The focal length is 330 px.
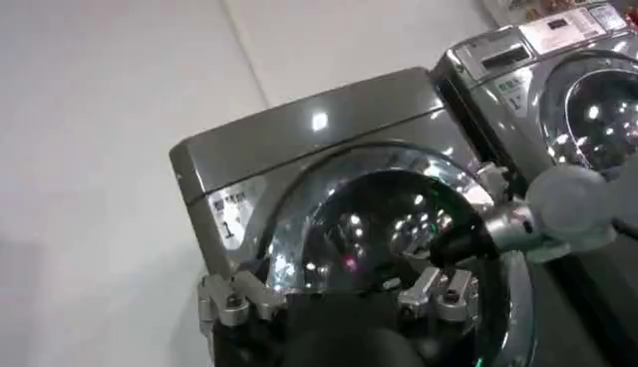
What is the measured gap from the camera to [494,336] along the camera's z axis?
0.58 m

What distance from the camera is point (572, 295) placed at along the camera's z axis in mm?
676

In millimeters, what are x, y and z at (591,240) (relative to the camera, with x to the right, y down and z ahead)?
(321, 66, 381)

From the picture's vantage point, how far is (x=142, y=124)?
145.3 centimetres

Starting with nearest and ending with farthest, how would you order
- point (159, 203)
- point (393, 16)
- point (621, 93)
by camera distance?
point (621, 93)
point (159, 203)
point (393, 16)

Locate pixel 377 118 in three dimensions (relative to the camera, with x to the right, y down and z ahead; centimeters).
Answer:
(13.8, -15.0, 75.1)

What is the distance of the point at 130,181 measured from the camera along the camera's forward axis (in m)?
1.36

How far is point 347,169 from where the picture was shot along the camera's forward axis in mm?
657

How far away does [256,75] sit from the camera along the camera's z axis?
1.62 m

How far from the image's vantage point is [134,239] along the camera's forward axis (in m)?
1.29

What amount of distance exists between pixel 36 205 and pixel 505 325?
1596 millimetres

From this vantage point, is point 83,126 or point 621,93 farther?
point 83,126

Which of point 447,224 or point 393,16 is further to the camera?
point 393,16

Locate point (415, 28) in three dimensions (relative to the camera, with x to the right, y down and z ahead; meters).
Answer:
(0.570, -0.901, 1.898)

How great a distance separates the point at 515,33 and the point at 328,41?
1024mm

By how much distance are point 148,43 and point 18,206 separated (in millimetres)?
899

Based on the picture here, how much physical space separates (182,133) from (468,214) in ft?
4.09

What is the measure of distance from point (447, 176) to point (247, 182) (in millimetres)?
414

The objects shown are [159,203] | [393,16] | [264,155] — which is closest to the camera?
[264,155]

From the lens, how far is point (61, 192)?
1303 millimetres

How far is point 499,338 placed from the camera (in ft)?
1.88

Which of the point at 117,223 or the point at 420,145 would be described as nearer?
the point at 420,145

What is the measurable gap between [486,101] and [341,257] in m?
0.57
